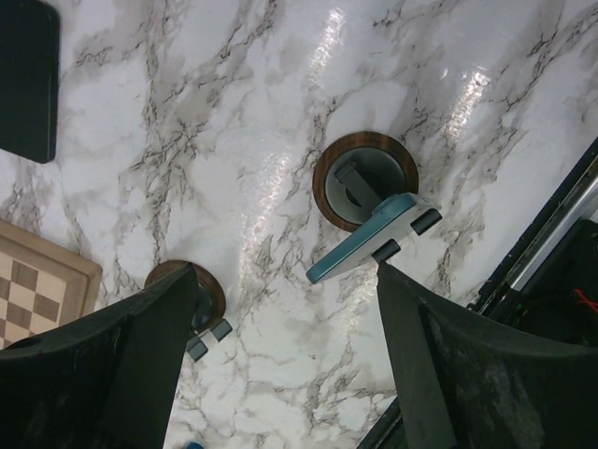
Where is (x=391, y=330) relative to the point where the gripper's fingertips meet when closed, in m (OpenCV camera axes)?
(0.037, 0.016, -0.024)

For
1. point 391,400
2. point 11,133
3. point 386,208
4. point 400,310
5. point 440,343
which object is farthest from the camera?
point 391,400

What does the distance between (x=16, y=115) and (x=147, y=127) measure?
132 mm

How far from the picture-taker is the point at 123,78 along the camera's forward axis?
0.330 meters

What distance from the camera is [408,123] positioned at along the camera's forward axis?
0.310 metres

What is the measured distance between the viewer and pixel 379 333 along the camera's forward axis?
0.392m

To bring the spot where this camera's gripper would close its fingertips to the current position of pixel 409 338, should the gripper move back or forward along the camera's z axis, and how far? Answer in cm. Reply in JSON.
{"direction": "back", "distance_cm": 4.5}

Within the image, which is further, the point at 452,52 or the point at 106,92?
the point at 106,92

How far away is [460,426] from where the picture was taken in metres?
0.073

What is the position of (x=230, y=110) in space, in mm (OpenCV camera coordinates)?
(-64, -103, 328)

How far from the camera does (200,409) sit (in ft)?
1.561

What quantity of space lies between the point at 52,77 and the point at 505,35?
38.9cm

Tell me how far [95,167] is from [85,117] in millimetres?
49

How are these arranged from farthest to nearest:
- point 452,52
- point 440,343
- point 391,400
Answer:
point 391,400 → point 452,52 → point 440,343

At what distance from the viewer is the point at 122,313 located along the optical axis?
97 mm

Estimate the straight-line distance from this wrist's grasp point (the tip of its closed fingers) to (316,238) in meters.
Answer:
0.214

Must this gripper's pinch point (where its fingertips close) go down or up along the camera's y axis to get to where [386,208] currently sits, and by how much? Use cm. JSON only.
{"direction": "up", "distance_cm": 2.8}

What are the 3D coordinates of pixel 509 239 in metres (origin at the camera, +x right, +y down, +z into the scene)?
(0.191, 0.012, 0.335)

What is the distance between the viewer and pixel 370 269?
366mm

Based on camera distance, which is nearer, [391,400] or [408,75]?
[408,75]

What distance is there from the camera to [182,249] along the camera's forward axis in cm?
38.9

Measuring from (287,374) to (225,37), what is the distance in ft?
1.180

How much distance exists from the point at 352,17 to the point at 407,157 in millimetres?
121

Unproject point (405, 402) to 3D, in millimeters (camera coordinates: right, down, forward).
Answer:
(32, 54, 111)

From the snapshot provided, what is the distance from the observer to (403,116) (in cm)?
30.9

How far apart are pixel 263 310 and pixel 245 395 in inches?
5.20

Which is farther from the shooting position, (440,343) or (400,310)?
(400,310)
